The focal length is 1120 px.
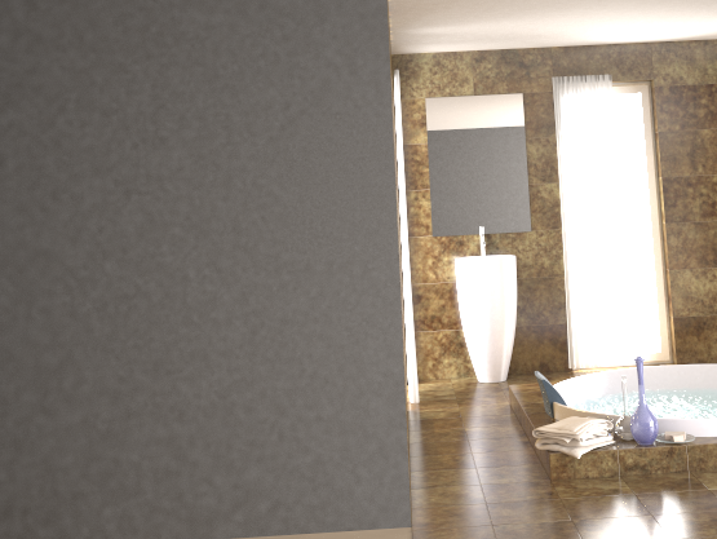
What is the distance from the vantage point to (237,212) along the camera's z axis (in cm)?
495

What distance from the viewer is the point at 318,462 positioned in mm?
5006

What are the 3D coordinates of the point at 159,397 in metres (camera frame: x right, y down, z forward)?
(-0.84, 0.52, 5.01)

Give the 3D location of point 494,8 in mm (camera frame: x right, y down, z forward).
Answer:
(829, -1585, 6683)

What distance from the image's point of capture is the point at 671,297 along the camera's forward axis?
28.6 feet

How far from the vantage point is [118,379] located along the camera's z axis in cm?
502

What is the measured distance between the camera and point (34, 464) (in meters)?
5.05

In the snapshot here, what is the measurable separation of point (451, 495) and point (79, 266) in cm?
199

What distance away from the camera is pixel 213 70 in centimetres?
492

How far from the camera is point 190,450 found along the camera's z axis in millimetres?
5020

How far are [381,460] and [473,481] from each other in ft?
2.78

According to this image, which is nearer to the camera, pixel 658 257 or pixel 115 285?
pixel 115 285

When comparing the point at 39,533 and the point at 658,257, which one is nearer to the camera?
the point at 39,533

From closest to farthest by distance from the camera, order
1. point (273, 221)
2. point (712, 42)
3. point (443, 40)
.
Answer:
point (273, 221), point (443, 40), point (712, 42)

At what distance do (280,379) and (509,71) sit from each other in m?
4.42

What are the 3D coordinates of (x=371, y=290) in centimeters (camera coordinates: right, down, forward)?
(6, 8, 495)

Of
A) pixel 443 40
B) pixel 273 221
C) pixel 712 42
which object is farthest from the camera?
pixel 712 42

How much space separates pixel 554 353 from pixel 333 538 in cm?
417

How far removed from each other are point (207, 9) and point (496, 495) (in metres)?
2.57

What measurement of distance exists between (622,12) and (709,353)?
3003 mm

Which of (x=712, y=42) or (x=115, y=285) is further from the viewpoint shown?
(x=712, y=42)

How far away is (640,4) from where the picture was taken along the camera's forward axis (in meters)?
6.76

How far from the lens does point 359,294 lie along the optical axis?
4.96 metres
